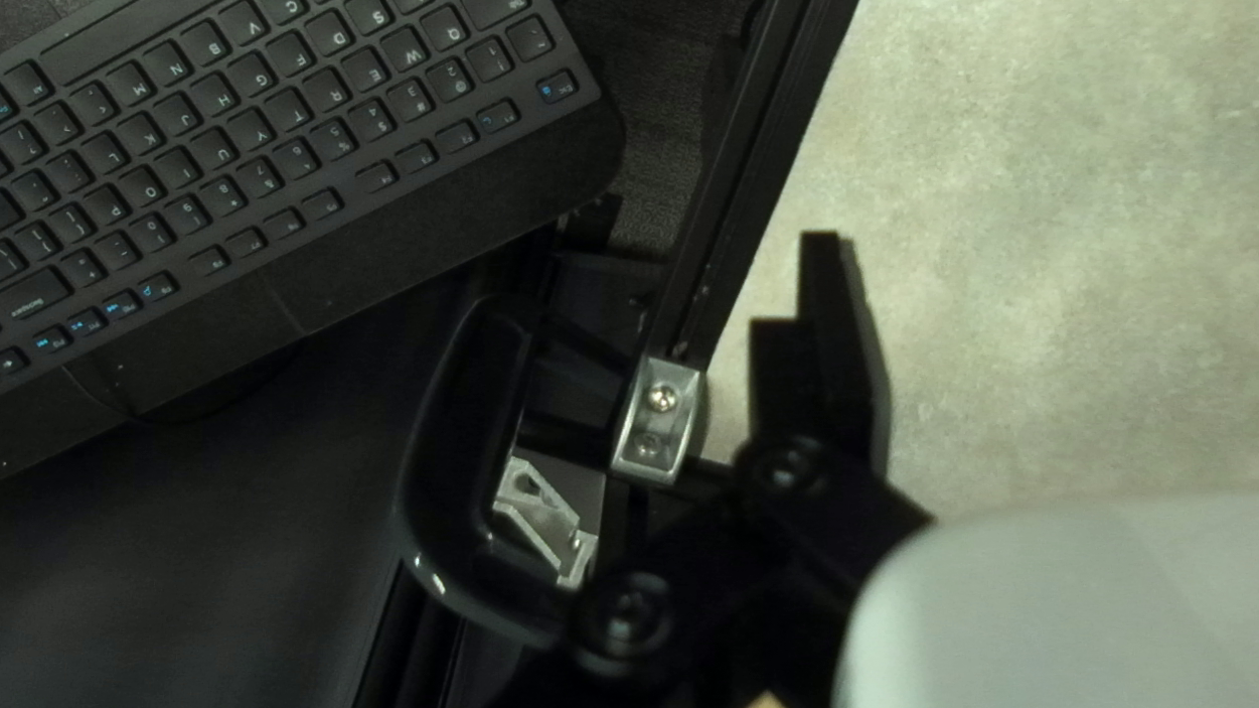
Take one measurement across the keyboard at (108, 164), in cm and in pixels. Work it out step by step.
Actual size ~ 12.7 cm
Opposite edges: (37, 36), (186, 305)
Size in the image = sqrt((186 - 37)**2 + (305 - 36)**2) = 308 px
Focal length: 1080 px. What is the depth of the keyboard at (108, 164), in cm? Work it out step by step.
Depth = focal length * actual size / size in the image = 1080 * 12.7 / 308 = 44.5 cm
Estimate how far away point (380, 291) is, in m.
0.50
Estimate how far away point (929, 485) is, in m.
0.34
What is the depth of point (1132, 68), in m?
0.28
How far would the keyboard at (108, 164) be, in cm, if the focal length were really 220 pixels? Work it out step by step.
Depth = focal length * actual size / size in the image = 220 * 12.7 / 308 = 9.1 cm
